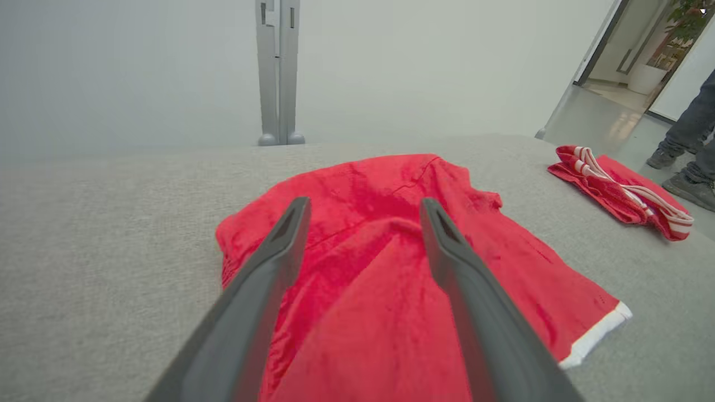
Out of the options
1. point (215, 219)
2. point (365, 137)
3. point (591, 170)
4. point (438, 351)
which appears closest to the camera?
point (438, 351)

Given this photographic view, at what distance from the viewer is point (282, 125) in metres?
0.651

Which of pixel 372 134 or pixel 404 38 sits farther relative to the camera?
pixel 372 134

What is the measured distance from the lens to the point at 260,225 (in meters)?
0.185

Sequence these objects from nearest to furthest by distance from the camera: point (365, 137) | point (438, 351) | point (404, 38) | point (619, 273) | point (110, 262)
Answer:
point (438, 351) → point (110, 262) → point (619, 273) → point (404, 38) → point (365, 137)

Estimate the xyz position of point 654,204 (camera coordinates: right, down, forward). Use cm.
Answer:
(38.9, 1.7, 33.8)

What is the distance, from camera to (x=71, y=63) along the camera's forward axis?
16.98 inches

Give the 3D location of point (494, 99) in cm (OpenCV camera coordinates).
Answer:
(43.5, -29.4, 86.4)

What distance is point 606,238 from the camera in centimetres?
30.3

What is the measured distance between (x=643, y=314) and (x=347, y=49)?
2.065 feet

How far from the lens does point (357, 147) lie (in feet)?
1.304

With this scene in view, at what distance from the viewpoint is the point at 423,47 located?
0.664m

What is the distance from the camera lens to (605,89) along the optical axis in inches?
144.12

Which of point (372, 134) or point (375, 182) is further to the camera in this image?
point (372, 134)

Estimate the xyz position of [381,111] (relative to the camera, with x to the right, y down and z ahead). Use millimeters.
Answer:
(62, -214, 732)

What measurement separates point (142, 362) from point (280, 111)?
1.852 ft

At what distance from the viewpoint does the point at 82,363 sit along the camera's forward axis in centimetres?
13.4

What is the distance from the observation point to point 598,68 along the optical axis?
3580 mm

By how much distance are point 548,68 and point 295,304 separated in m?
1.081

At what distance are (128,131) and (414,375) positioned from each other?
0.665m

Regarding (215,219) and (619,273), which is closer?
(215,219)

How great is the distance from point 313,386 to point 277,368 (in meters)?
0.036

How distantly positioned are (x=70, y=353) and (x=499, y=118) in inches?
42.40
